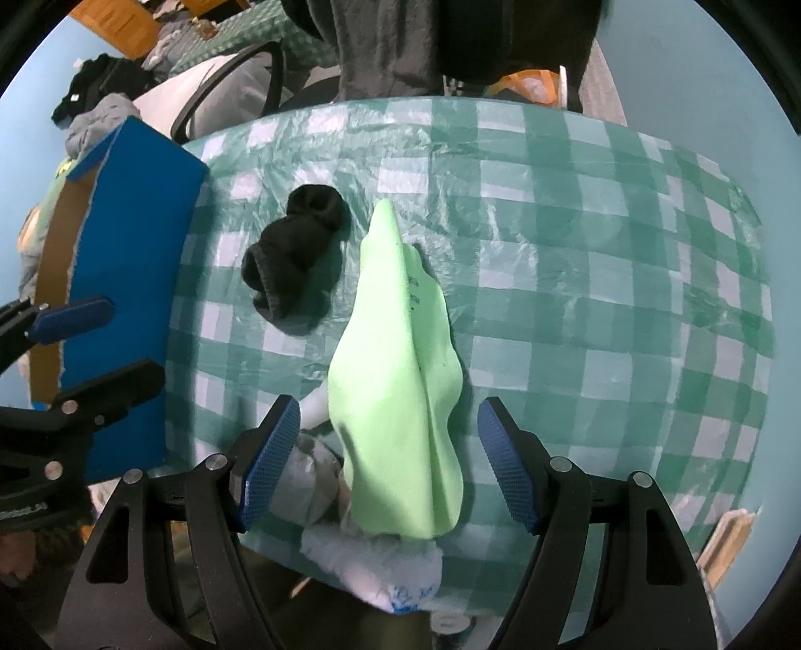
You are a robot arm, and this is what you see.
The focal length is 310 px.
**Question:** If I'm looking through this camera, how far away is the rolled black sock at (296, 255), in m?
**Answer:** 0.177 m

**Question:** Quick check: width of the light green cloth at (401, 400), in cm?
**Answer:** 6.9 cm

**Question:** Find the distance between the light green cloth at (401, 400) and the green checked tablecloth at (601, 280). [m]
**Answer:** 0.143 m

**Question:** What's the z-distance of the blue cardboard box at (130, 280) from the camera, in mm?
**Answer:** 189 mm

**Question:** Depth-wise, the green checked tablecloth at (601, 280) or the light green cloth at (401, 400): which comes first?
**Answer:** the light green cloth

